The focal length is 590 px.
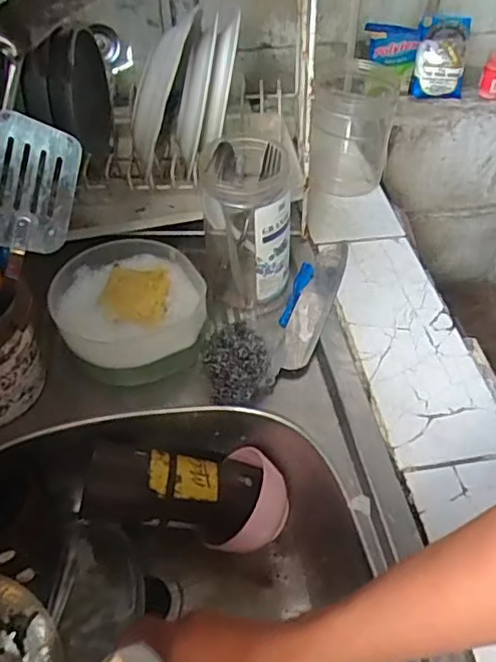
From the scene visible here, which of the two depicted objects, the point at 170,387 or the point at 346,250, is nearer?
the point at 170,387

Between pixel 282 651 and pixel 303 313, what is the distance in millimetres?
344

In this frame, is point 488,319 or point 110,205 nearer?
point 110,205

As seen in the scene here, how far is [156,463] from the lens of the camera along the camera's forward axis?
55.6cm

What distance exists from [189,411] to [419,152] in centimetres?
67.9

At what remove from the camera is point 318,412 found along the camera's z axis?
573mm

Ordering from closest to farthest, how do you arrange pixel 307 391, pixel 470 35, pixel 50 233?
pixel 50 233, pixel 307 391, pixel 470 35

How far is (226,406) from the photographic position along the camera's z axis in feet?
1.884

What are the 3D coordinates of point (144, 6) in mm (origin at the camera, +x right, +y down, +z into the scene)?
(-164, -510, 895)

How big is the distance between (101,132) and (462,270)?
32.83 inches

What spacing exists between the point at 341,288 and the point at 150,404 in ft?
0.816

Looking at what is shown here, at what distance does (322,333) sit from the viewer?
62.6 centimetres

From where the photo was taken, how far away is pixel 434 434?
0.550m

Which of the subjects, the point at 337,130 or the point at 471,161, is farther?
the point at 471,161

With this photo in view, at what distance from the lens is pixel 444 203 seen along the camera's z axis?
3.602 feet

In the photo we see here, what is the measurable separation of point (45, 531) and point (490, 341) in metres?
0.809

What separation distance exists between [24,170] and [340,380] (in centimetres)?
34.6

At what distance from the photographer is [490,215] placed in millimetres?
1130

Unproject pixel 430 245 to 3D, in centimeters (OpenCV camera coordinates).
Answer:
(37.2, -17.4, 118.2)

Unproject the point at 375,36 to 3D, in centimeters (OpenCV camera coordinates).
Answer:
(20.9, -48.3, 92.9)

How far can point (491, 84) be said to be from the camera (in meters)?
0.956

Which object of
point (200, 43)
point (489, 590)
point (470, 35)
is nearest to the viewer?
point (489, 590)

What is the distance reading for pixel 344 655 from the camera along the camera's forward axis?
37.0 centimetres
